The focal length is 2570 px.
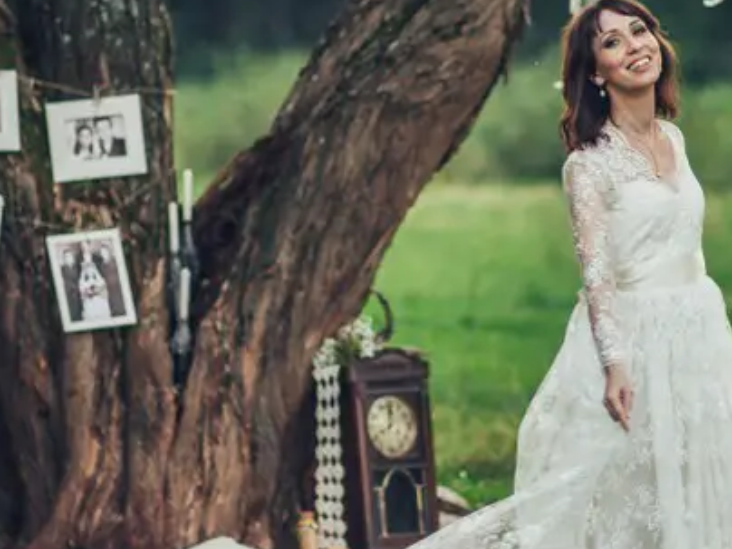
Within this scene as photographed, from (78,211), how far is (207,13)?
1680 inches

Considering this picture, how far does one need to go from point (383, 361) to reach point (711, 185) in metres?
12.7

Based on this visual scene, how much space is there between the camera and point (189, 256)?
8.53m

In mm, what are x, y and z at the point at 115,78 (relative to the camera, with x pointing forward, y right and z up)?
(8470, -826, 644)

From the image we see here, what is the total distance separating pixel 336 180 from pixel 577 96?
2349mm

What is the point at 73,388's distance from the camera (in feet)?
27.3

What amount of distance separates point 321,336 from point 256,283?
11.1 inches

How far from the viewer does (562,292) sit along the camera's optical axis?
15.6 meters

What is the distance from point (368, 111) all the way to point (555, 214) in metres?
11.4

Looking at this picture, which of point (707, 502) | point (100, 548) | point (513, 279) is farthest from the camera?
point (513, 279)

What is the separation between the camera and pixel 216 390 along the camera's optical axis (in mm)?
8426

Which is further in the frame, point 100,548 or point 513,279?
point 513,279

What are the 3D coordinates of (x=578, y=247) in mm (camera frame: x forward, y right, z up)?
(6052, 501, 64)

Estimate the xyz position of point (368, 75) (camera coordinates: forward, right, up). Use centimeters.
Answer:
(839, 1, 65)

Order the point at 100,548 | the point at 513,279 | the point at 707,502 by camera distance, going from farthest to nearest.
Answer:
1. the point at 513,279
2. the point at 100,548
3. the point at 707,502

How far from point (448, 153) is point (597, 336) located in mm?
2638

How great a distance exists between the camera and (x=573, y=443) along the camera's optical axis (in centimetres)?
609

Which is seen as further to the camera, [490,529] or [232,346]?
[232,346]

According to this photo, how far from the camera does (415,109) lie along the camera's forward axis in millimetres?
8379

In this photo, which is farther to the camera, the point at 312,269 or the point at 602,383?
the point at 312,269

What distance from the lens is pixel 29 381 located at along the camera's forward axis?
8.34 meters

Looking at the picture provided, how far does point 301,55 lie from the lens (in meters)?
38.4

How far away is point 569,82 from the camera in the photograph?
615cm
